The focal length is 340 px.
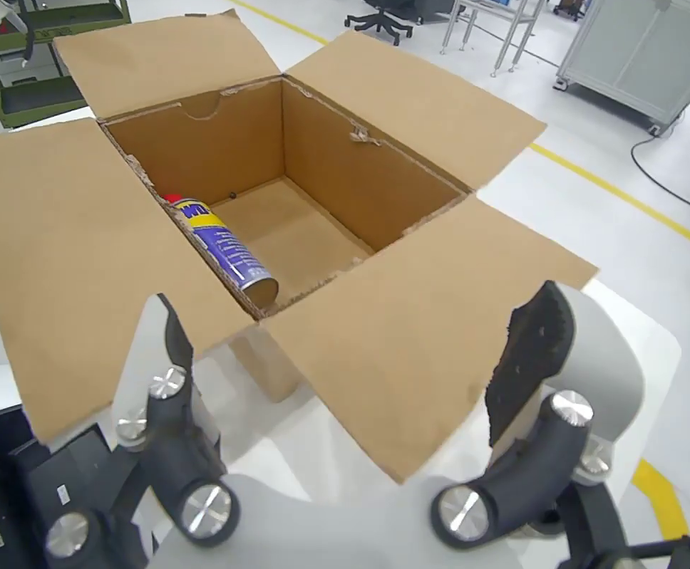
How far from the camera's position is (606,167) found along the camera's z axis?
1949mm

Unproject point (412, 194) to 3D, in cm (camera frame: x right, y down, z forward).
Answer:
(7.0, -9.8, 36.4)

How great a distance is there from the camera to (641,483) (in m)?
0.930

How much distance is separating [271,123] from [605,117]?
3.014m

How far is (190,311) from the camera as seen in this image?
20.8 cm

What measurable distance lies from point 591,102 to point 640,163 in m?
0.834

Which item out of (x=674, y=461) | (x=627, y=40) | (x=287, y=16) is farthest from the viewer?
(x=287, y=16)

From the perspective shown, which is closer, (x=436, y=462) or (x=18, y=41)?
(x=436, y=462)

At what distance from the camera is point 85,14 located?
1334 mm

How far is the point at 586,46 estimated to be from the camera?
2214mm

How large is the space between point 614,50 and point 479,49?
1.164 meters

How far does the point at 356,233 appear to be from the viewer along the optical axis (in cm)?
47.7

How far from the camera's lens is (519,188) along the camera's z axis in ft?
5.710

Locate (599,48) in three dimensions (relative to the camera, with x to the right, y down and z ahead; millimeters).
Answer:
(1785, -1661, 2166)

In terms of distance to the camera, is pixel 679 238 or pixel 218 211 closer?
pixel 218 211

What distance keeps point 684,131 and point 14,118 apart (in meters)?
4.377

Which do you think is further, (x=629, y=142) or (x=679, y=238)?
(x=629, y=142)

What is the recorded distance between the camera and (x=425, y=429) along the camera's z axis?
175 mm

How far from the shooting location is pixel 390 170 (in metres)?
0.372

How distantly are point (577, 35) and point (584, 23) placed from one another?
0.270ft

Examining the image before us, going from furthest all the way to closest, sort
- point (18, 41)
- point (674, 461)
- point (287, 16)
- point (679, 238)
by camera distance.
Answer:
point (287, 16) → point (679, 238) → point (18, 41) → point (674, 461)

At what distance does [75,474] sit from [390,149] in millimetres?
728

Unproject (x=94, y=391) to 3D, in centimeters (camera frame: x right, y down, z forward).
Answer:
(-12.9, 5.5, 17.2)
